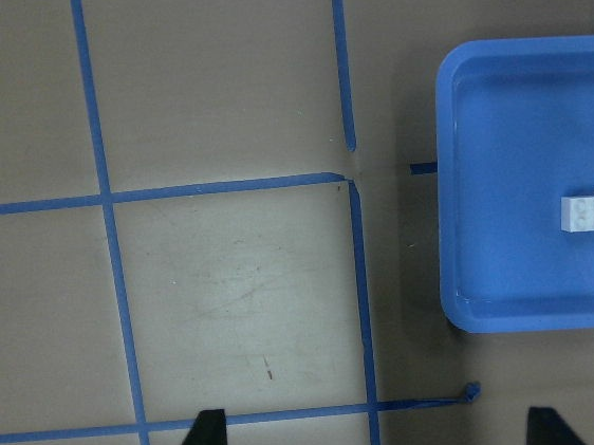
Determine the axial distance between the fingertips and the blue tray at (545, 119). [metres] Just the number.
0.323
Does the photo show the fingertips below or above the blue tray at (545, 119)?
below
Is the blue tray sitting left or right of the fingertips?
right
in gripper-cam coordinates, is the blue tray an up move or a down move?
up
